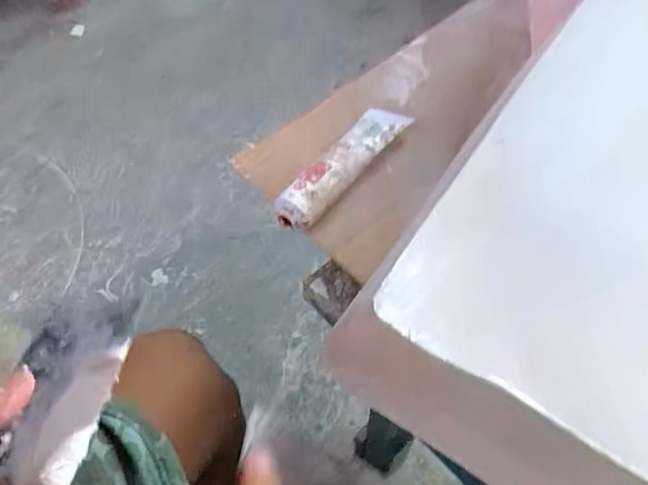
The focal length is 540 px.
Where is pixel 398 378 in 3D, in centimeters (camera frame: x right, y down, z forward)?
(4.2, 7.8, 30.5)

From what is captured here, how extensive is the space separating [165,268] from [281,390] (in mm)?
413

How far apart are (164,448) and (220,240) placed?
97.1 cm

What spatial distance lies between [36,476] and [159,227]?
118.4cm

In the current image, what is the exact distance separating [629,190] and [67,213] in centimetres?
143.3

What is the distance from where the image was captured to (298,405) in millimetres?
1171

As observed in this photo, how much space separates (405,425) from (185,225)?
3.620 feet

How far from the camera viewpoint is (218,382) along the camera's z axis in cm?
47.3

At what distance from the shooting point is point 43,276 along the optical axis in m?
1.370

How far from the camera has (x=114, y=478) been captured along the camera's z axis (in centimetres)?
35.2

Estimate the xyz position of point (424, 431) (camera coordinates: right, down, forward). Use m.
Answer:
(0.063, 0.118, 0.334)

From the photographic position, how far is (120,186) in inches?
58.03

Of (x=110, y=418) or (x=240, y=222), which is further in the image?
(x=240, y=222)

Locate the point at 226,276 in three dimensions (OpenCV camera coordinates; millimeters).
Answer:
(-234, 81, 1288)

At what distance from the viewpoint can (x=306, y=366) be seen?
46.66 inches

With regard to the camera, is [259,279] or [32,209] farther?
[32,209]

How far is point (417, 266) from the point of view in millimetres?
265

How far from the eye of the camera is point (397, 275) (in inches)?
10.47

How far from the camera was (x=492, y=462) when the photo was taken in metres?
0.315

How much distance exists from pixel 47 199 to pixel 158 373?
1216 mm

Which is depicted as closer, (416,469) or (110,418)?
(110,418)

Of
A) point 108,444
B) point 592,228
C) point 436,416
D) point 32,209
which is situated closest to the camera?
point 592,228

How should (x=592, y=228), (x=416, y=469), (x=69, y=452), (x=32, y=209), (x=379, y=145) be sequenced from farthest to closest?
(x=32, y=209) → (x=416, y=469) → (x=379, y=145) → (x=592, y=228) → (x=69, y=452)
